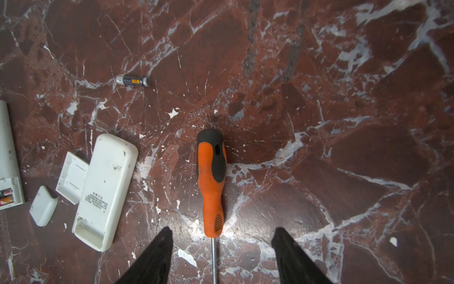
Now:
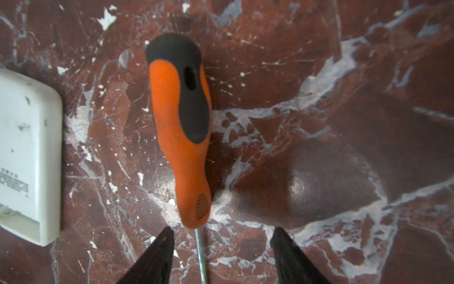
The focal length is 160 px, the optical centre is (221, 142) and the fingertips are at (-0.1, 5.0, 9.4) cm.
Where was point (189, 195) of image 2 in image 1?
[211, 213]
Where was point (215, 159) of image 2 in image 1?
[227, 193]
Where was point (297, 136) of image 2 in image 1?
[275, 181]
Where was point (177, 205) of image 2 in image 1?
[203, 221]
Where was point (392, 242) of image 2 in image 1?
[343, 256]
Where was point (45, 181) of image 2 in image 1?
[118, 202]
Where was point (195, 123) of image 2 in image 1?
[218, 171]
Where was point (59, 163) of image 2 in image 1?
[126, 191]
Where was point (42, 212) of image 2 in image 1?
[109, 224]
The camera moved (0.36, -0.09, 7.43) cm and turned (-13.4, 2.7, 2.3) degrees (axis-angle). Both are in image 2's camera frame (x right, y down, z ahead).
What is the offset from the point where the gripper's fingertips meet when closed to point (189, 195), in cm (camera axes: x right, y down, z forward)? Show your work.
Same point in image 1: (211, 213)
Lens distortion: small, but non-square pixels can throw off triangulation
Estimated depth ≈ 9.3 cm
Right of the camera ≈ -1.8 cm
Down from the camera ≈ 2.8 cm
Offset = (right, down, depth) - fingertips = (-1.8, 2.8, 9.3) - (-0.1, 5.0, 9.4) = (-1.7, -2.2, -0.1) cm
Between the fingers? no
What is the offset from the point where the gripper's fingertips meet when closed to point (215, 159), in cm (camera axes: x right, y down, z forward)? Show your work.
Same point in image 1: (227, 193)
Lens distortion: small
With the camera's turn undone = (227, 193) rotated by (13.4, -2.7, -2.3) degrees = (221, 154)
Shift in x = 221 - 215 = 6 px, too small to triangulate
Estimated depth ≈ 10.8 cm
Right of the camera = (x - centre x) · depth / focal length = (215 - 221) · 10.8 / 160 = -0.4 cm
Down from the camera = (y - centre y) · depth / focal length = (159 - 142) · 10.8 / 160 = 1.1 cm
Offset = (right, down, depth) - fingertips = (-0.4, 1.1, 10.8) - (-0.1, 5.0, 9.4) = (-0.3, -3.9, 1.4) cm
Between the fingers? no
